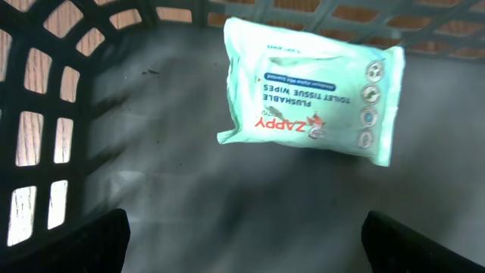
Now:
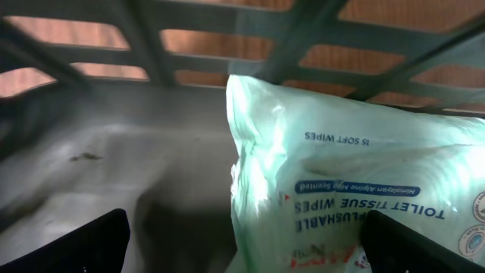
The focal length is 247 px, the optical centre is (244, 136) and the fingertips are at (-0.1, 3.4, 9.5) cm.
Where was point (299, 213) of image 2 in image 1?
[266, 90]
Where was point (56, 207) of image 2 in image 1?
[133, 101]
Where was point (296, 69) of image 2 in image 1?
[269, 10]
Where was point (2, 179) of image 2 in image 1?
[104, 83]
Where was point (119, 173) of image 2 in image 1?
[169, 82]
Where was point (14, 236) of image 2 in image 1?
[110, 116]
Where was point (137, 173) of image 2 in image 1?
[179, 83]
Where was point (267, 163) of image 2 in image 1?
[247, 60]
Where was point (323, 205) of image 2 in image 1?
[282, 90]
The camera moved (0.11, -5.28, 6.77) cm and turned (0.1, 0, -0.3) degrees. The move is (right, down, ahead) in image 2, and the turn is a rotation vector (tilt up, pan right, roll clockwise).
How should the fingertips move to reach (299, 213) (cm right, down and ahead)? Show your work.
Match in image 1: (266, 90)
Lens distortion: small
With the camera's turn undone = (266, 90) rotated by (-0.1, 0, 0.3) degrees = (266, 91)
Parallax in y = 91 − 213 = -122 px
Pixels from centre = 91 − 136 = -45 px
Depth = (focal length × move down − pixels from centre × move ahead) / parallax = (247 × (-5.28) − (-45) × 6.77) / (-122) = (-1304.16 − (-304.65)) / (-122) = -999.51 / (-122) = 8.2 cm
Right of the camera = (x − centre x) × depth / focal length = (299 − 244) × 8.2 / 247 = 1.8 cm
Down from the camera = (y − centre y) × depth / focal length = (213 − 136) × 8.2 / 247 = 2.6 cm
Offset = (right, down, depth) − fingertips = (1.8, 2.6, 8.2) − (-0.1, 3.4, 9.5) = (1.9, -0.8, -1.3) cm
Is that point where the fingertips would close? maybe
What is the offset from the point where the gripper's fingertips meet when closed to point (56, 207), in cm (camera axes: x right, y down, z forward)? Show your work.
Match in image 1: (133, 101)
Lens distortion: small
With the camera's turn undone = (133, 101) rotated by (-0.1, 0, 0.3) degrees = (133, 101)
Parallax in y = 101 − 207 = -106 px
Pixels from centre = 101 − 136 = -35 px
Depth = (focal length × move down − pixels from centre × move ahead) / parallax = (247 × (-5.28) − (-35) × 6.77) / (-106) = (-1304.16 − (-236.95)) / (-106) = -1067.21 / (-106) = 10.1 cm
Right of the camera = (x − centre x) × depth / focal length = (56 − 244) × 10.1 / 247 = -7.7 cm
Down from the camera = (y − centre y) × depth / focal length = (207 − 136) × 10.1 / 247 = 2.9 cm
Offset = (right, down, depth) − fingertips = (-7.7, 2.9, 10.1) − (-0.1, 3.4, 9.5) = (-7.6, -0.5, 0.6) cm
Is that point where the fingertips would close? no
